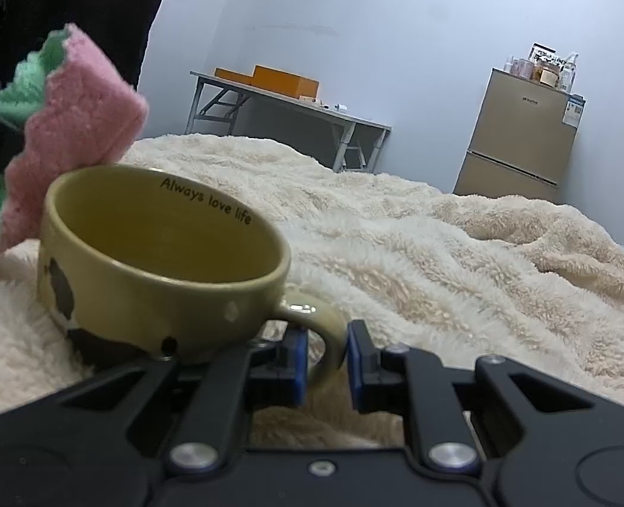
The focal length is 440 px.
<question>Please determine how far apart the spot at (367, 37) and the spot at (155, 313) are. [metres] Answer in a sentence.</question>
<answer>My estimate is 2.35 meters.</answer>
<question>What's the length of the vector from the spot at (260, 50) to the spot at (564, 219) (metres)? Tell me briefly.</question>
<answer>About 2.26 meters.</answer>
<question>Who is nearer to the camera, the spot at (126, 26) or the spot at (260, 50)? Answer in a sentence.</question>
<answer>The spot at (126, 26) is the nearer one.</answer>
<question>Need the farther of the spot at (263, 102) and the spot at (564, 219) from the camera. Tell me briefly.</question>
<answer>Looks like the spot at (263, 102).</answer>
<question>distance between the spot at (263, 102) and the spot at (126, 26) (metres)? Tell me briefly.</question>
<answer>Estimated: 0.89 meters.</answer>
